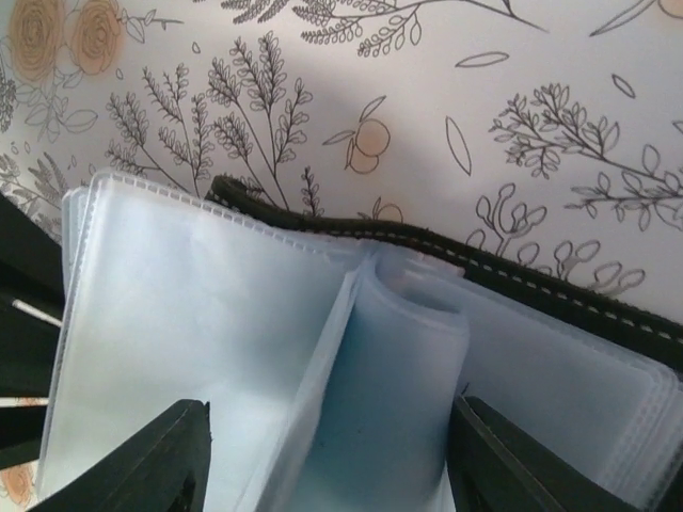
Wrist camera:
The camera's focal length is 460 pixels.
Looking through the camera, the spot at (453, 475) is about 93 mm away.
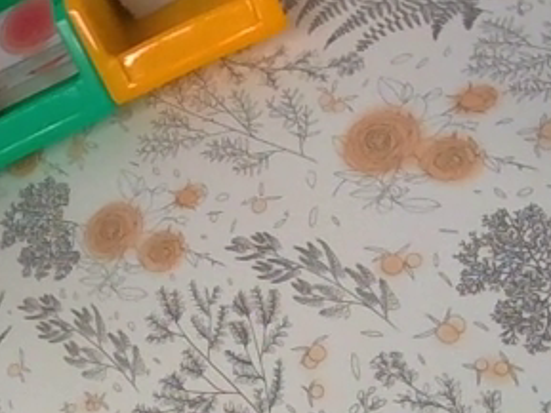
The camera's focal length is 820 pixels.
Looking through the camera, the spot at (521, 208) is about 428 mm away.
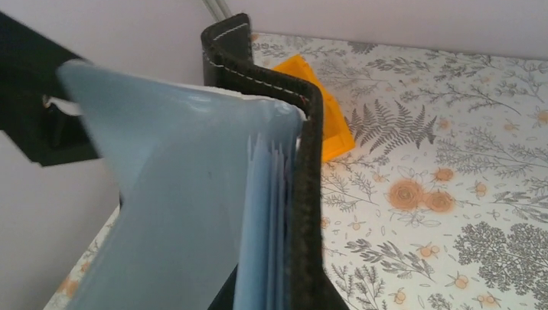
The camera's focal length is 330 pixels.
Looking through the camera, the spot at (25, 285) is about 577 mm away.
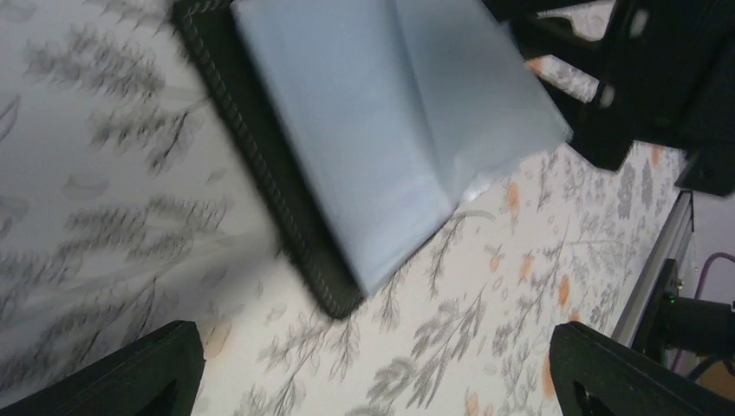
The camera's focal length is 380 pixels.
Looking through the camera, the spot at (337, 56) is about 128 mm away.
